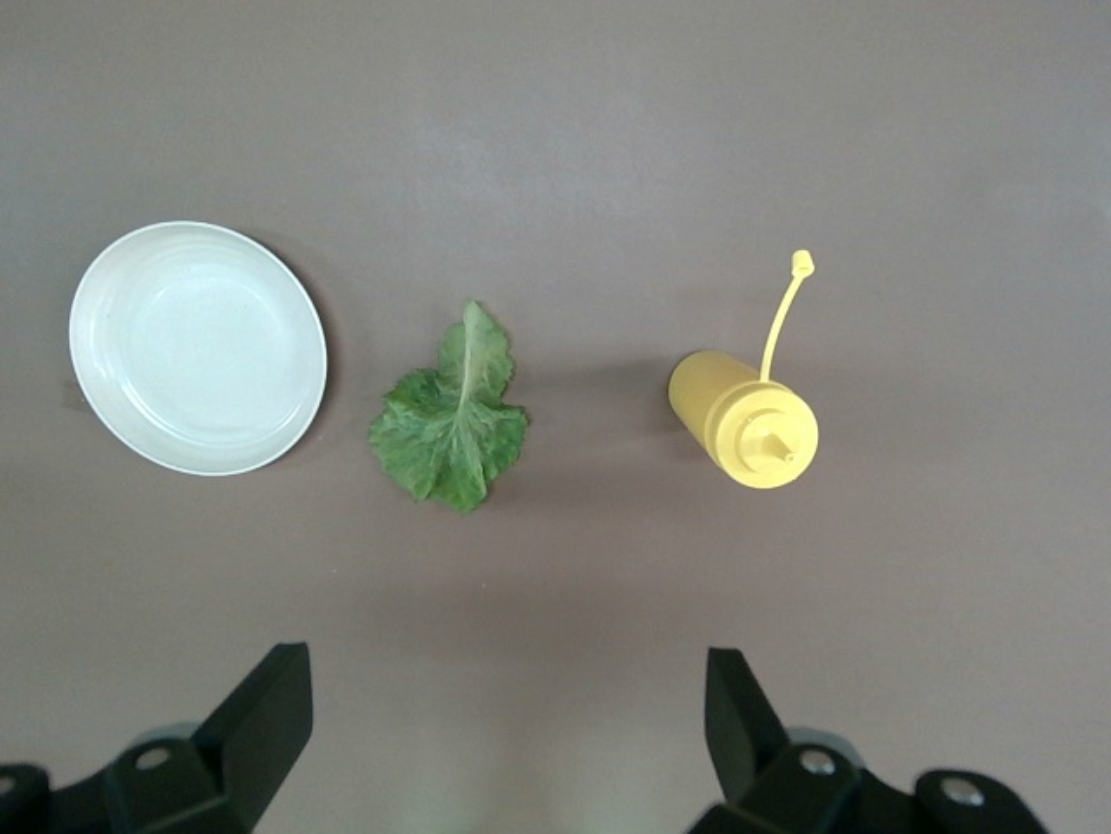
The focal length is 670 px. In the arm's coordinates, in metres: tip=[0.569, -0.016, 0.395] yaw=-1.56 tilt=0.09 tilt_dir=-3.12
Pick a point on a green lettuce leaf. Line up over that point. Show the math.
Green lettuce leaf: pixel (445, 435)
Going straight down, the gripper lands at: (540, 393)
Gap right in the image ~ -0.078 m
Gap up in the image ~ -0.031 m
Image right, in the arm's axes = (cos(yaw), sin(yaw)) = (cos(-1.56), sin(-1.56)) = (0.011, -1.000)
Image up, in the arm's axes = (-sin(yaw), cos(yaw)) = (1.000, 0.011)
Move = gap right * image right + gap up * image up = -0.078 * (0.011, -1.000) + (-0.031) * (1.000, 0.011) = (-0.032, 0.078) m
Target = tip + move = (0.569, -0.016) + (-0.032, 0.078) = (0.537, 0.062) m
Distance to move = sqrt((-0.032)**2 + 0.078**2) = 0.084 m
Lined up before moving (within 0.02 m)? 0.084 >= 0.02, so no
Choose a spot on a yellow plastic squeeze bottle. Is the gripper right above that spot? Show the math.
Yellow plastic squeeze bottle: pixel (757, 430)
Going straight down, the gripper lands at: (540, 393)
Gap right in the image ~ 0.128 m
Gap up in the image ~ 0.006 m (measured parallel to the ground, though from here the point appears below the landing spot)
Image right, in the arm's axes = (cos(yaw), sin(yaw)) = (cos(-1.56), sin(-1.56)) = (0.011, -1.000)
Image up, in the arm's axes = (-sin(yaw), cos(yaw)) = (1.000, 0.011)
Move = gap right * image right + gap up * image up = 0.128 * (0.011, -1.000) + 0.006 * (1.000, 0.011) = (0.007, -0.128) m
Target = tip + move = (0.569, -0.016) + (0.007, -0.128) = (0.576, -0.144) m
Distance to move = sqrt(0.007**2 + (-0.128)**2) = 0.128 m
Lined up (within 0.02 m)? 0.128 >= 0.02, so no
